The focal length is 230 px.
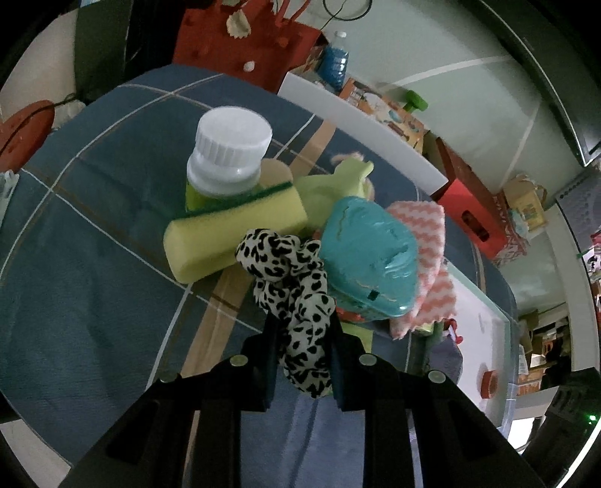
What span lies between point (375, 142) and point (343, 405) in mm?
461

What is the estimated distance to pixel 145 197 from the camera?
7.04 inches

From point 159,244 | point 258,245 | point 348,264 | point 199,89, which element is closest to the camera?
point 258,245

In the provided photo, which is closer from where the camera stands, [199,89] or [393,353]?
[393,353]

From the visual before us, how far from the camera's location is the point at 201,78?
0.935 feet

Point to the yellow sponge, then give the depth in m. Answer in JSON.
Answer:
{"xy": [233, 233], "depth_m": 0.141}

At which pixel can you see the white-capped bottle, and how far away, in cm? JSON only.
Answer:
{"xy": [229, 154], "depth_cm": 12.5}

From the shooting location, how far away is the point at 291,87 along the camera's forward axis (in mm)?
362

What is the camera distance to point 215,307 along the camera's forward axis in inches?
6.85

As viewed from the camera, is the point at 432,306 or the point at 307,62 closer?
the point at 432,306

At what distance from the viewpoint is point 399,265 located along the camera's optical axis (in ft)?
0.503

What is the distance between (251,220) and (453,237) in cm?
42.3

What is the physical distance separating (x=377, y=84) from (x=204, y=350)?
771 millimetres

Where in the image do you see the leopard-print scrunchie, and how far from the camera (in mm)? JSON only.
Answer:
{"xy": [297, 297], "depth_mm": 104}

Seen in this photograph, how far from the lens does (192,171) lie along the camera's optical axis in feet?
0.473

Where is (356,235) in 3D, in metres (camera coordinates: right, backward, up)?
(0.037, -0.150, 0.015)

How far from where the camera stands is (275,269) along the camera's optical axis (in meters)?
0.104

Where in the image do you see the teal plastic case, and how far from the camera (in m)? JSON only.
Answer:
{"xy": [370, 263], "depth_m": 0.145}

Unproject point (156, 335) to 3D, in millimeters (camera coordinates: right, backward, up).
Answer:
(-110, -145, -59)

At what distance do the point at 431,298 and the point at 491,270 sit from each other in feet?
1.387

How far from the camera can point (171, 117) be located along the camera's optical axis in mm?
223
